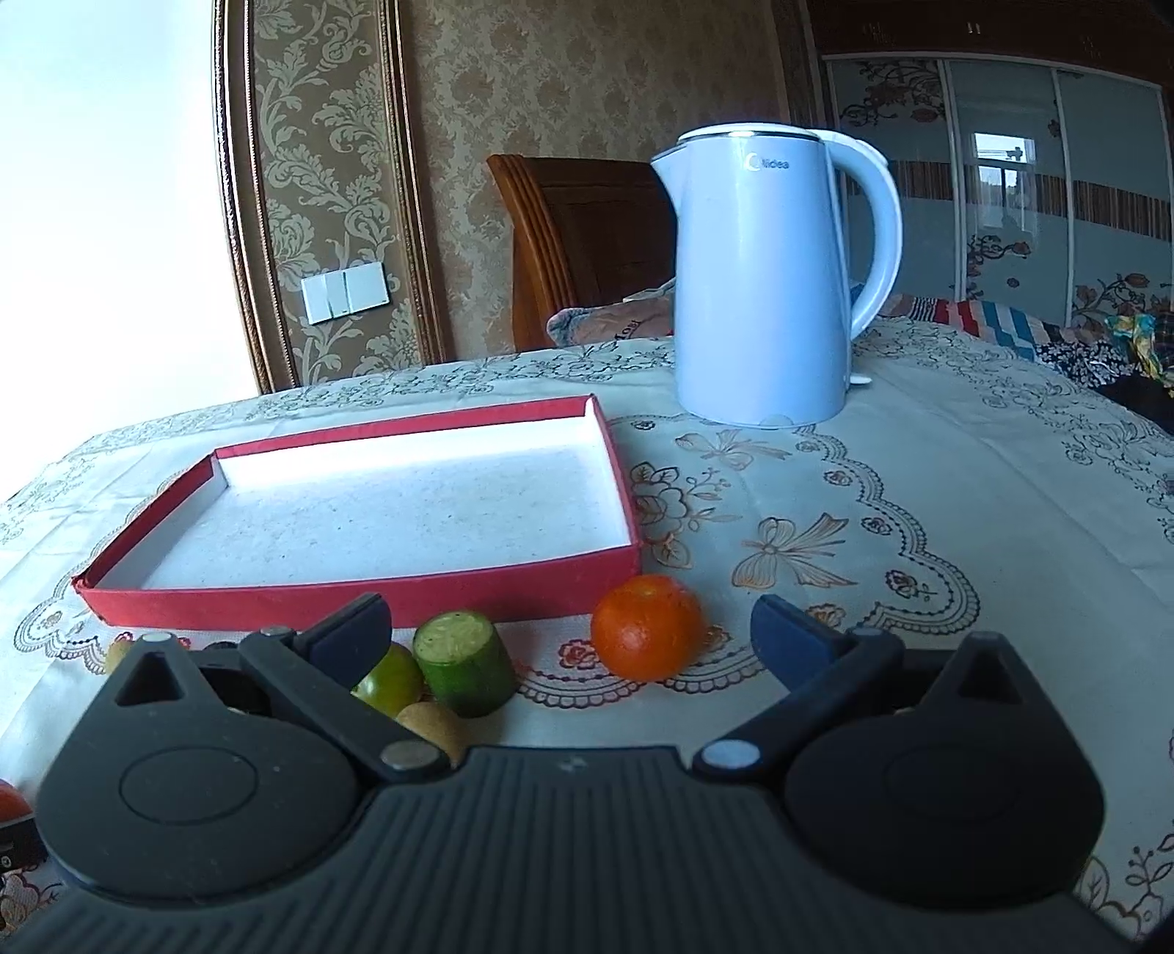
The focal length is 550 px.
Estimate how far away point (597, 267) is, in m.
1.342
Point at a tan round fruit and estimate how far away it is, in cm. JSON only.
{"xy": [430, 720], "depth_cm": 16.0}
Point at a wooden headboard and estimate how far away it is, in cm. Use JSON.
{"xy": [593, 223], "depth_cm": 132.8}
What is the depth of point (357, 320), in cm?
101.2
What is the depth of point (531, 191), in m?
1.194
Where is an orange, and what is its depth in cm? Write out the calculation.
Location: (650, 624)
Opposite edges: (598, 654), (699, 603)
Size in the image = √((699 − 598)² + (654 − 603)²) = 113 px
Real size ≈ 4.2 cm
Depth = focal length × real size ÷ size in the image = 550 × 4.2 ÷ 113 = 20.4 cm
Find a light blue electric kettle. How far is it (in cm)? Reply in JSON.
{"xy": [768, 323], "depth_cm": 37.8}
